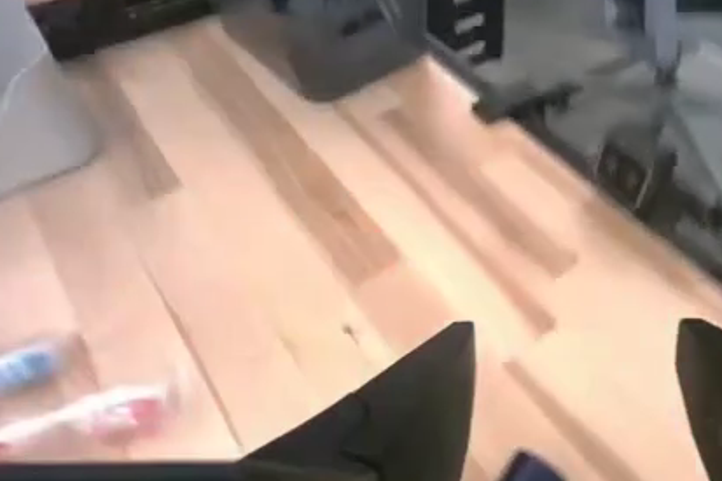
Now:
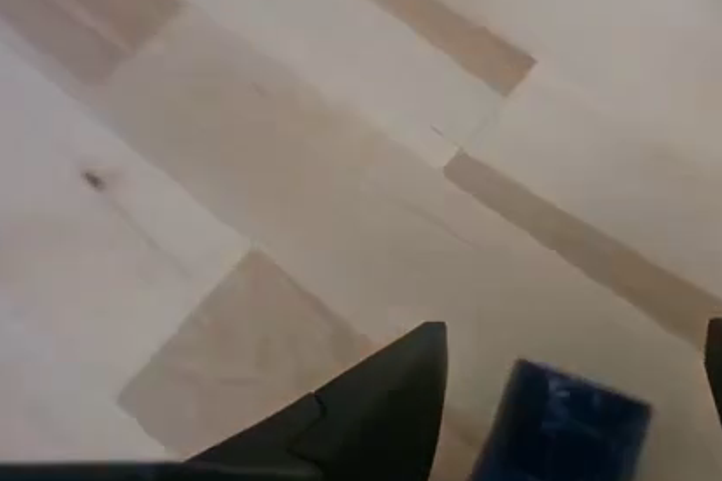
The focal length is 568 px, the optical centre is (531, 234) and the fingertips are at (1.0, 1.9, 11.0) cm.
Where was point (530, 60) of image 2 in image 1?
[556, 322]
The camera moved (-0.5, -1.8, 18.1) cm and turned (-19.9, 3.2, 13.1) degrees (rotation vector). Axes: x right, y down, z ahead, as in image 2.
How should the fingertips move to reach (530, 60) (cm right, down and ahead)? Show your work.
Same point in image 1: (556, 322)
Lens distortion: small
With the camera's turn undone = (556, 322) rotated by (19.9, -3.2, -13.1) degrees = (521, 120)
Parallax in y = 120 - 60 = 60 px
Pixels from centre = 120 - 234 = -114 px
Depth = (focal length * move down - pixels from centre * move ahead) / parallax = (568 * (-1.8) - (-114) * 18.1) / 60 = (-1022.4 - (-2063.4)) / 60 = 1041 / 60 = 17.4 cm
Right of the camera = (x - centre x) * depth / focal length = (530 - 531) * 17.4 / 568 = 0.0 cm
Down from the camera = (y - centre y) * depth / focal length = (60 - 234) * 17.4 / 568 = -5.3 cm
From the fingertips = (right, down, depth) - fingertips = (0.0, -5.3, 17.4) - (1.0, 1.9, 11.0) = (-1.0, -7.2, 6.4) cm
Between the fingers? no
